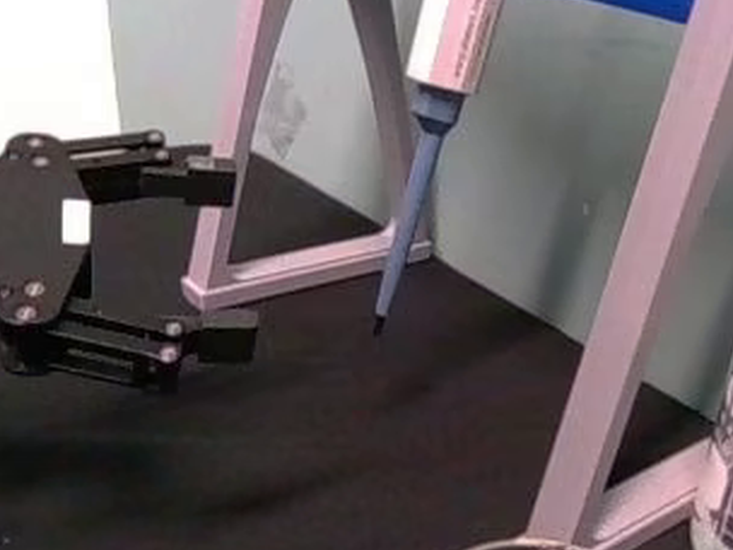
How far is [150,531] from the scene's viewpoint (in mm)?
376

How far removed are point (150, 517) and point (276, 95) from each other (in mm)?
460

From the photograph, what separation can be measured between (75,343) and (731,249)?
0.300 meters

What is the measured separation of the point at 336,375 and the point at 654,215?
0.734 feet

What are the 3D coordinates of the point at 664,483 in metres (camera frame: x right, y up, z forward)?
(0.128, -0.089, 0.390)

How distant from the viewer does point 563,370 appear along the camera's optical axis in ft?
1.662

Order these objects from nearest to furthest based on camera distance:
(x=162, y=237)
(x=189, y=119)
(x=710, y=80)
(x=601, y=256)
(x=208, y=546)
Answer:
(x=710, y=80), (x=208, y=546), (x=601, y=256), (x=162, y=237), (x=189, y=119)

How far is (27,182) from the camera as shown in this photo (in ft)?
1.105

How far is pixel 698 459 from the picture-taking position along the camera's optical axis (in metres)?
0.406

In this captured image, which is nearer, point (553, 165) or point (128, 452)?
point (128, 452)

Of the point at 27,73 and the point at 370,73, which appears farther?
the point at 27,73

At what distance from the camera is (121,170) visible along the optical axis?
360 millimetres

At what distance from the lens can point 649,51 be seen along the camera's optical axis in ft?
1.525

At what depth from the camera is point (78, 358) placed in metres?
0.310

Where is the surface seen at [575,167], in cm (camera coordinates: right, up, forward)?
(11.5, 5.9, 52.1)

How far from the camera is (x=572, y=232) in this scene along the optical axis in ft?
1.747

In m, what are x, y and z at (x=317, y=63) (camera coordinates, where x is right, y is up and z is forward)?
(-0.033, 0.152, 0.721)

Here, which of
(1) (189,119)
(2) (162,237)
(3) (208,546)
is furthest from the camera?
(1) (189,119)

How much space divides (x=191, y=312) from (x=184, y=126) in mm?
432

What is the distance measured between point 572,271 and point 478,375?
0.089m

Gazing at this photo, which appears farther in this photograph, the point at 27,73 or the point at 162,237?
the point at 27,73

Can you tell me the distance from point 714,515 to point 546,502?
0.218 ft

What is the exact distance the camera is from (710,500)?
348 millimetres
